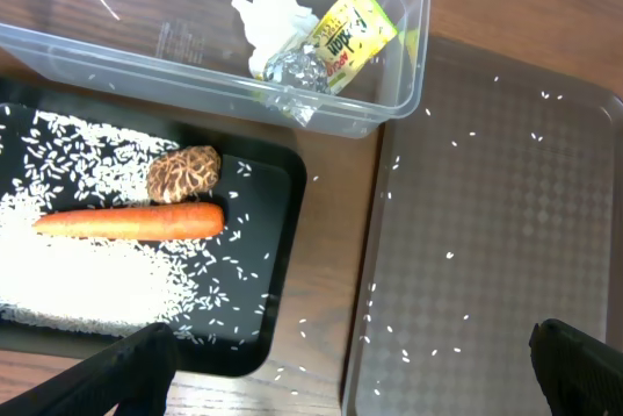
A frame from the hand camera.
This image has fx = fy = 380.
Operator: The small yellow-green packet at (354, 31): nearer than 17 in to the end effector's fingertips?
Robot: Yep.
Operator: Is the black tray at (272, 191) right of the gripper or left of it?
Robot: Left.
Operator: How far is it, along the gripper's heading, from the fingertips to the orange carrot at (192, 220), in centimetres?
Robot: 19.6 cm.
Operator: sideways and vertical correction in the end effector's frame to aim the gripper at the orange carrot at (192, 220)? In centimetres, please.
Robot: Left 13.1 cm / down 7.0 cm.
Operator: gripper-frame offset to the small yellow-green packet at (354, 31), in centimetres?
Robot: Left 0.1 cm / up 6.5 cm / forward 29.7 cm.
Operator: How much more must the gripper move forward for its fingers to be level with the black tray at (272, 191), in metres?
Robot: 0.241 m.
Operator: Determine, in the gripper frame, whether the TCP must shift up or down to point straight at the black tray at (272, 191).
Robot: Down.
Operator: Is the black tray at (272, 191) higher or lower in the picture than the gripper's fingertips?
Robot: Higher.
